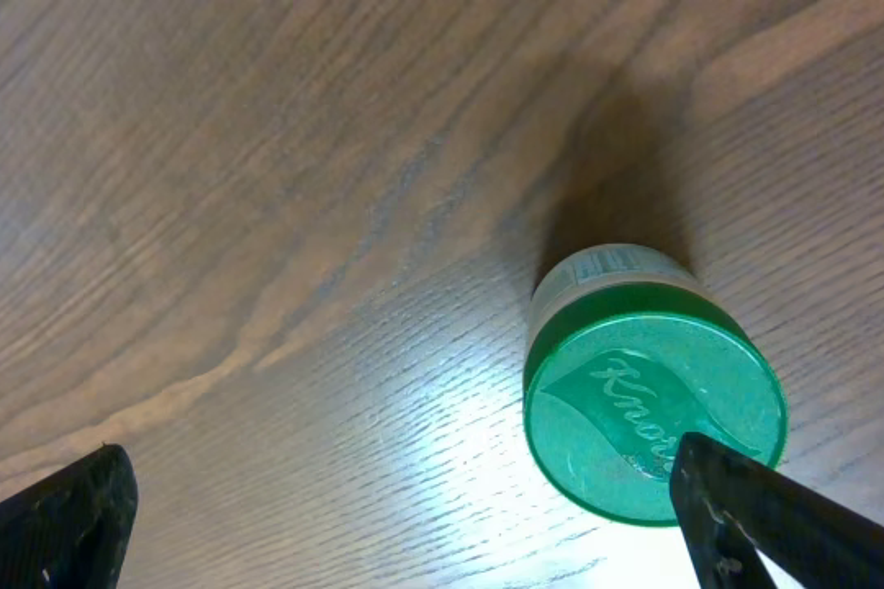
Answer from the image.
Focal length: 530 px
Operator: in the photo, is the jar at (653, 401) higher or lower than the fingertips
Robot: higher
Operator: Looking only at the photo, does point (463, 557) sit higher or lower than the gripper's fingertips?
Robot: lower
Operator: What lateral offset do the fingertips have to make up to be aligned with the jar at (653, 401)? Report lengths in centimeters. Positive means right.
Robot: 6.9
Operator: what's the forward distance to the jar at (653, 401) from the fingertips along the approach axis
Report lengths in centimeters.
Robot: 4.4
